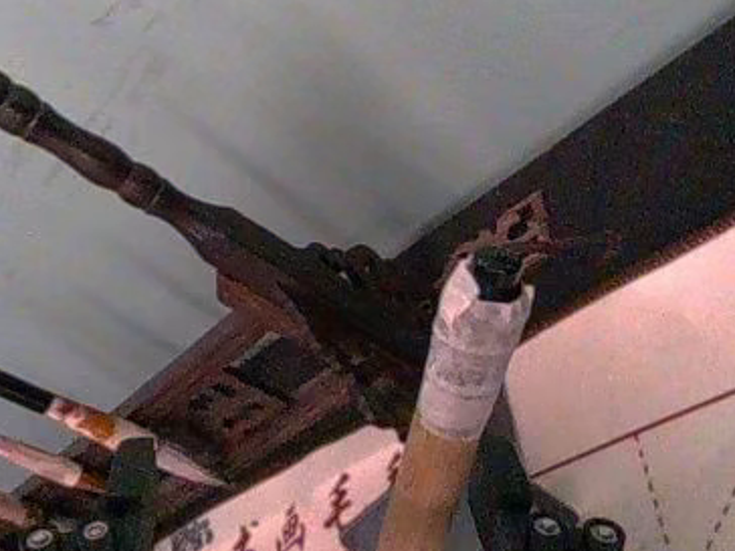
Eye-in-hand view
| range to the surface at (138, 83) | 33.2 centimetres |
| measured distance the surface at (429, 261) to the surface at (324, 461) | 10.6 centimetres |
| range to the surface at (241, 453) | 32.1 centimetres |
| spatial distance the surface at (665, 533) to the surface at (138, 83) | 25.7 centimetres |
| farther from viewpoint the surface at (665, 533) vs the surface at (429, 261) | the surface at (429, 261) |
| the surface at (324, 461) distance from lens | 37.1 centimetres |
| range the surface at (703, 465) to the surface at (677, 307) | 5.2 centimetres |
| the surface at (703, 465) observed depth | 24.3 centimetres |
